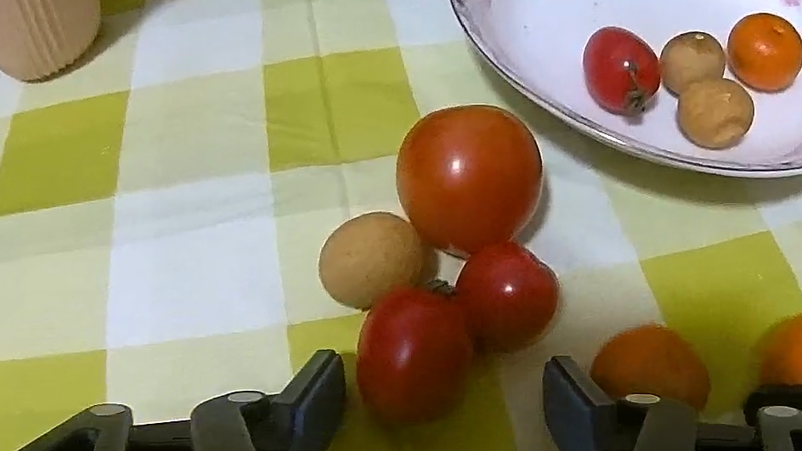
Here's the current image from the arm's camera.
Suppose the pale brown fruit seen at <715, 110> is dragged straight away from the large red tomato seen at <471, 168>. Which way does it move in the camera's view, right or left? right
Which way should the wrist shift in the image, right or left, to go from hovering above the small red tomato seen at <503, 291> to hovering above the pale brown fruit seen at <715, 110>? right
